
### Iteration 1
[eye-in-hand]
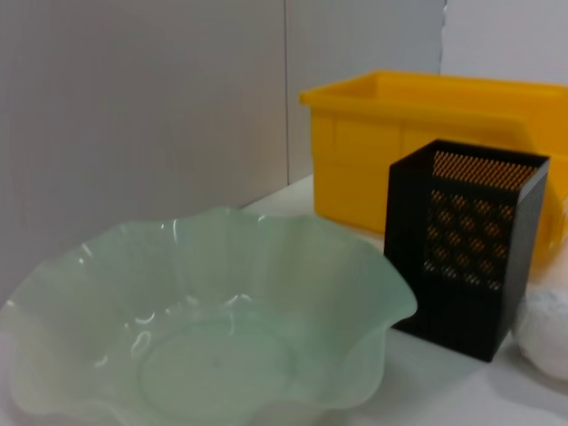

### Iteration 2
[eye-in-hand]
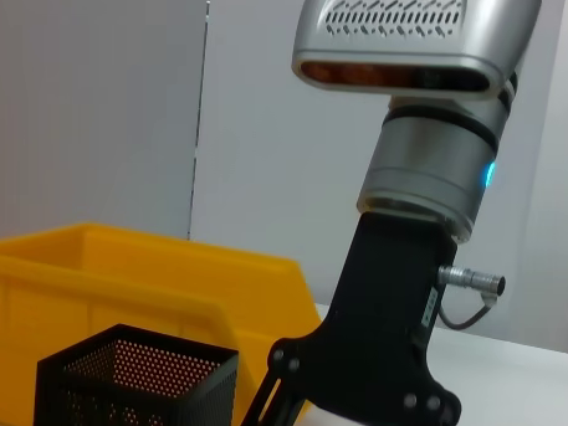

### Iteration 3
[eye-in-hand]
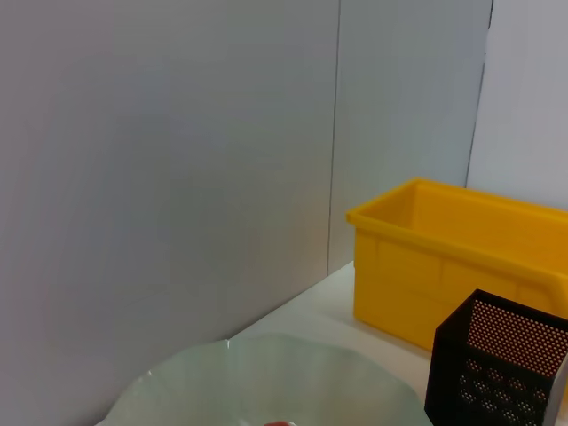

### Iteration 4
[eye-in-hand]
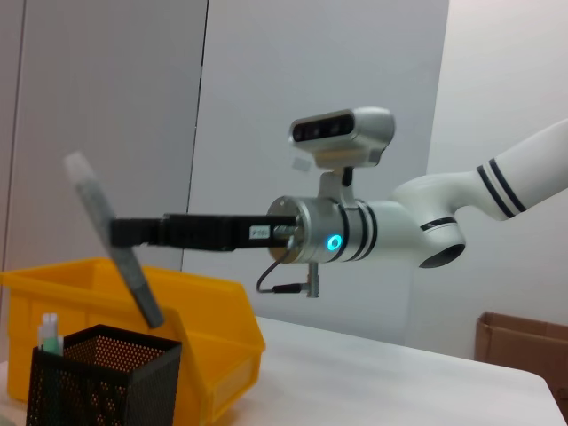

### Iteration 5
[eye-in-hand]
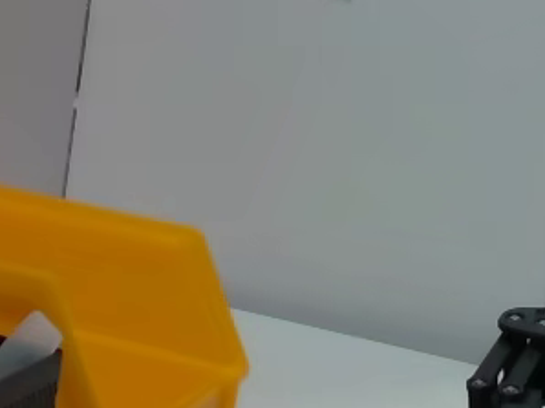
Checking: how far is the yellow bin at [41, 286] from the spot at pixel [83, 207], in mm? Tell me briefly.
Around 146 mm.
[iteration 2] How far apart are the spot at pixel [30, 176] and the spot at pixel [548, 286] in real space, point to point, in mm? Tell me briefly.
It's about 2280 mm.
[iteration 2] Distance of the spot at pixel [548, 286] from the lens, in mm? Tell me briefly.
I'd say 2607 mm.
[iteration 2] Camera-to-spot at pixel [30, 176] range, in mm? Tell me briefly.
641 mm from the camera.
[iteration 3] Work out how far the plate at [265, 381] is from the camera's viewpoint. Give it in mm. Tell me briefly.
The depth is 416 mm.
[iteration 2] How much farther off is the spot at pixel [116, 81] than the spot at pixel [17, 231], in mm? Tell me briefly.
Close to 111 mm.
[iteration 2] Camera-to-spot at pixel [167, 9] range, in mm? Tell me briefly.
821 mm from the camera.
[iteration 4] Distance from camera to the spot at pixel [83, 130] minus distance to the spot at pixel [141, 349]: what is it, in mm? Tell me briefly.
It's 274 mm farther away.
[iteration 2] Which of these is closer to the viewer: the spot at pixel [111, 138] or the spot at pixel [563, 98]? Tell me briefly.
The spot at pixel [111, 138], it seems.
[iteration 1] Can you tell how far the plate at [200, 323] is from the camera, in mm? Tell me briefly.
About 359 mm.
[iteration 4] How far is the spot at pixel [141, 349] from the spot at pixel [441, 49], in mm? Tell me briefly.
It's about 676 mm.
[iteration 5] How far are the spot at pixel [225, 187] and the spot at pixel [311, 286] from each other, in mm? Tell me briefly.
Looks like 104 mm.
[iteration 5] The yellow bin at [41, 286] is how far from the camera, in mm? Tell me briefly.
Depth: 397 mm.
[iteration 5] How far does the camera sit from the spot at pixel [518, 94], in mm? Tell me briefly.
Depth: 824 mm.
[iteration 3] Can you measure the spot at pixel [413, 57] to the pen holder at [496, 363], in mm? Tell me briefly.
446 mm or so.
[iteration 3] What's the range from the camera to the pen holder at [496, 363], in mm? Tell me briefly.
324 mm from the camera.
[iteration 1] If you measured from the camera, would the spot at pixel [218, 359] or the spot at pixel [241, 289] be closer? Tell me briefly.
The spot at pixel [218, 359], by the look of it.
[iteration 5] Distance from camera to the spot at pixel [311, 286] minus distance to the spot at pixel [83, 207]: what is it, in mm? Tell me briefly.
Around 340 mm, I think.
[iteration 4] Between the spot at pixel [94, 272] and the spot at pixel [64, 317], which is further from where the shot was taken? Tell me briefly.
The spot at pixel [94, 272] is the more distant one.
